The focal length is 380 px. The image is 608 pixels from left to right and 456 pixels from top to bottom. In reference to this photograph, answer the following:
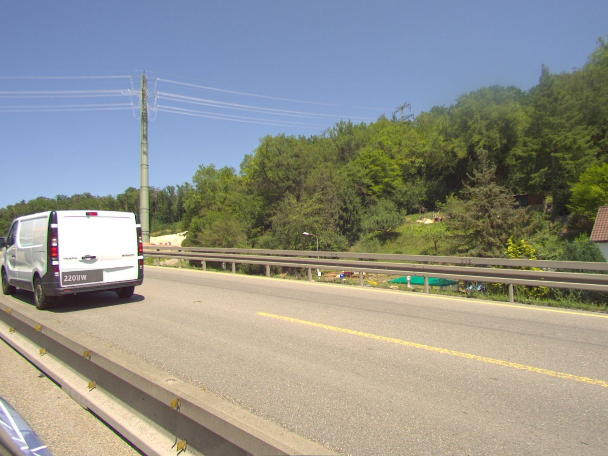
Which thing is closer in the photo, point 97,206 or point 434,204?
point 97,206

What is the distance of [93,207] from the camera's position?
640 cm

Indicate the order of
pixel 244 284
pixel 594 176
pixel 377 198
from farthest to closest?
pixel 377 198 → pixel 594 176 → pixel 244 284

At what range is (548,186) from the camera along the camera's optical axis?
58255 mm

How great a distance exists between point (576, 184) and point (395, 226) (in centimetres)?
2357

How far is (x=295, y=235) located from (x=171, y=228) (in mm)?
49968

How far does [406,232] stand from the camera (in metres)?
62.0

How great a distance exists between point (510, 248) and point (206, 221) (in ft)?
195

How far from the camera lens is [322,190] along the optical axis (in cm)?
6117

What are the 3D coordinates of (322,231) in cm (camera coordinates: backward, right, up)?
(-5911, 289, -51)

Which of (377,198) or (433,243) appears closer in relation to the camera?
(433,243)

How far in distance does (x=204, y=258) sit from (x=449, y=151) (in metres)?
58.0

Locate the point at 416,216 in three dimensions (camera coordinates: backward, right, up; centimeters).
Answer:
(-6783, 2025, 195)

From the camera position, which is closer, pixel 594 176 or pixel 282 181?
pixel 594 176

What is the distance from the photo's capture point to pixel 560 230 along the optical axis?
43.9m

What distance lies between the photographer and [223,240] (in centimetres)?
6335

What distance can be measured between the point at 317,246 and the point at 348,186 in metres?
13.2

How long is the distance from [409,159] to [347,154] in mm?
12287

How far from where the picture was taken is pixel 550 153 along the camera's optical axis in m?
47.2

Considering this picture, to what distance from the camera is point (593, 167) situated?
39319 mm

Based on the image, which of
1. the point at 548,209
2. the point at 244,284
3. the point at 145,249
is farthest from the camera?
the point at 548,209

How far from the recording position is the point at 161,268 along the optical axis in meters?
7.17

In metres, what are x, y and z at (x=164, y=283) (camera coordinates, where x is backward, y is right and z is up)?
(-7.21, -2.64, -1.02)
